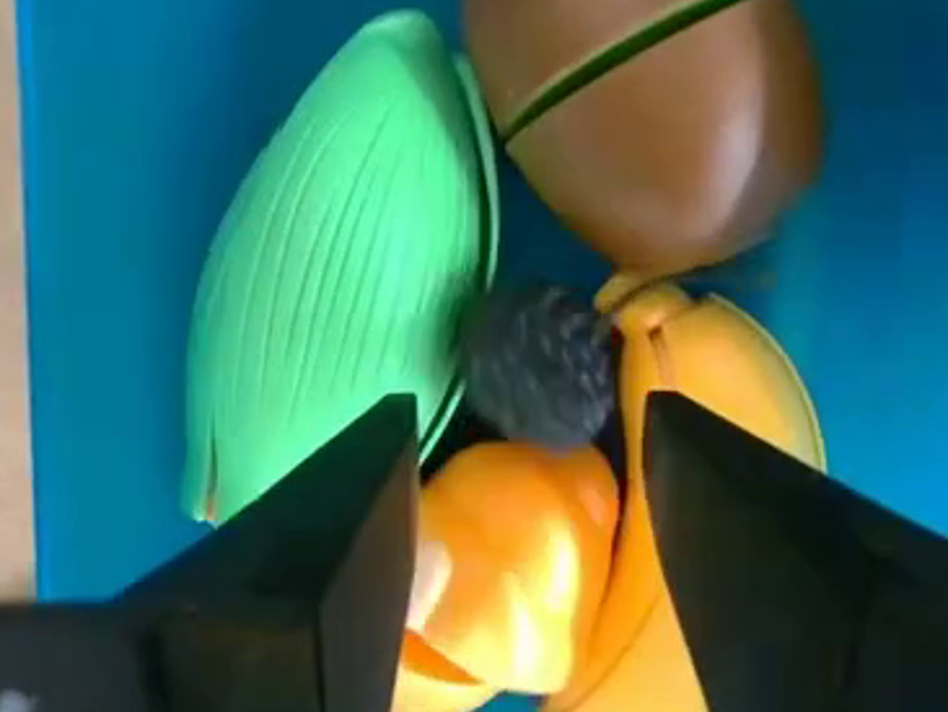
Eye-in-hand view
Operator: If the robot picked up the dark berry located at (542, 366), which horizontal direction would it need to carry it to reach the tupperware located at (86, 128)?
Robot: Left
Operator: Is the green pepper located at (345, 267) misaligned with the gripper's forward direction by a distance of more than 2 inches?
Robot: No
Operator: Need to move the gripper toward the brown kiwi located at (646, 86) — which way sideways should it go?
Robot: Right
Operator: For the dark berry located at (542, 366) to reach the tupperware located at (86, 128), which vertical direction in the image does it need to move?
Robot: Up
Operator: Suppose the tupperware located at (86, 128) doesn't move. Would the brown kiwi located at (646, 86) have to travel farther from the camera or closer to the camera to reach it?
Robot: Farther
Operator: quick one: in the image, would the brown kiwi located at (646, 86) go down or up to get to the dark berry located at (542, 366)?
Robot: Down
